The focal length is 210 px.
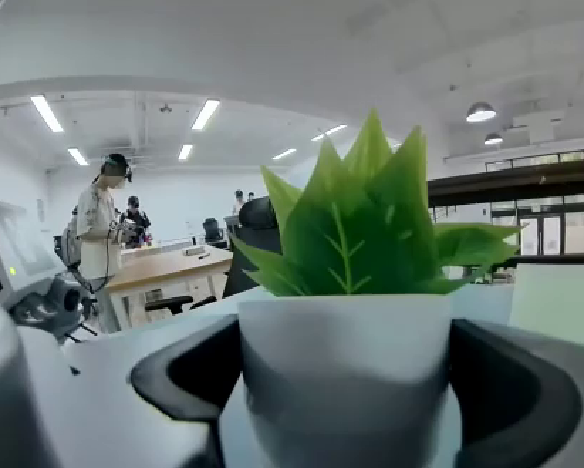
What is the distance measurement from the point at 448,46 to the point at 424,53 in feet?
1.45

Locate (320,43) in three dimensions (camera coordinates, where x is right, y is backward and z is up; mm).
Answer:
(236, -2180, 2457)

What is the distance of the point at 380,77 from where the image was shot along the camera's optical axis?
113.38 inches

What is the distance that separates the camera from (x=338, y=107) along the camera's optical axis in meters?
2.61

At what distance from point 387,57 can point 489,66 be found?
2064 mm

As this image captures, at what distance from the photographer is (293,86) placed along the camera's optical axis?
217.2 centimetres

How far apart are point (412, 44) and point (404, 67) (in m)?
0.54

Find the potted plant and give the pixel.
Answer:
[345,285]

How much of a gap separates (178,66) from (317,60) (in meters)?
1.68

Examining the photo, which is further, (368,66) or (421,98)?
(421,98)

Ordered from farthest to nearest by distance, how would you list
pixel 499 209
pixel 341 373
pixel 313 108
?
pixel 499 209 → pixel 313 108 → pixel 341 373

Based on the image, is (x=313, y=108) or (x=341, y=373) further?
(x=313, y=108)

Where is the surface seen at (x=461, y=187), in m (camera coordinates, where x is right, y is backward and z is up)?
(0.420, -0.422, 0.116)

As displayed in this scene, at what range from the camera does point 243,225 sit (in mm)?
1179

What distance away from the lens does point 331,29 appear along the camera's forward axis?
7.236ft

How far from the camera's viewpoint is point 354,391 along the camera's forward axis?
62 mm

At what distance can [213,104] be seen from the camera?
320.8cm

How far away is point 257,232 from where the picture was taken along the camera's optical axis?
1059 millimetres
